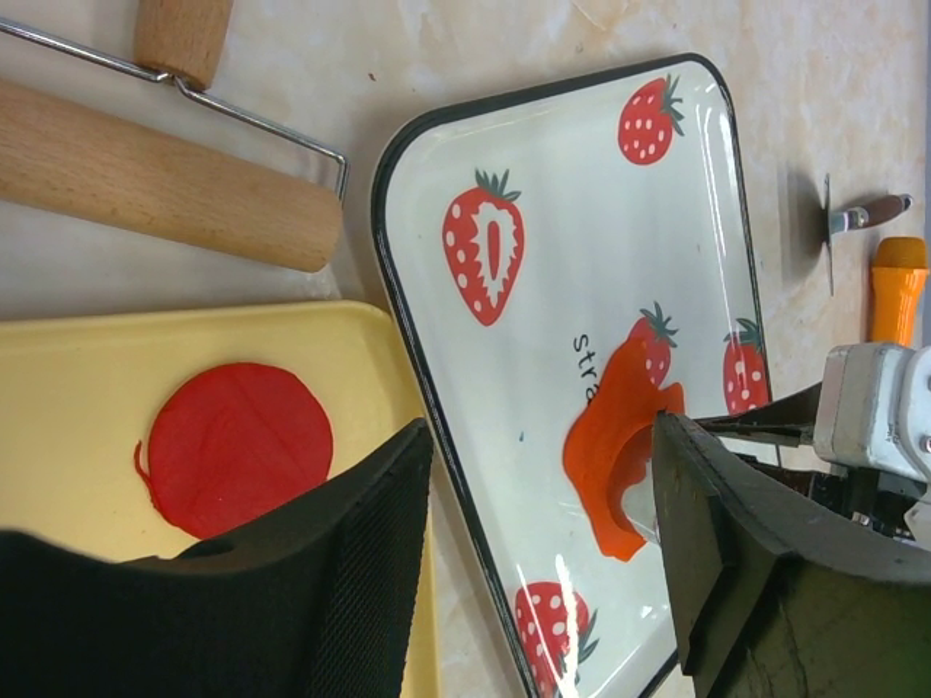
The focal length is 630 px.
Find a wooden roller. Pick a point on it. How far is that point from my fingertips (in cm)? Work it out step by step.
Where the fingertips would meet: pixel (551, 431), depth: about 14.9 cm
Wooden roller: pixel (21, 146), depth: about 15.6 cm
Forward = object depth - fingertip depth = 15.6 - 14.9 = 0.7 cm
Right of the fingertips: about -13.3 cm
Down from the fingertips: about -7.0 cm
Straight-line distance = sqrt(forward^2 + right^2 + down^2) = sqrt(0.7^2 + (-13.3)^2 + (-7.0)^2) = 15.0 cm
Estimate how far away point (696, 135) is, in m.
0.388
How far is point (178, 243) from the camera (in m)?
0.204
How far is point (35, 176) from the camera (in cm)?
15.9
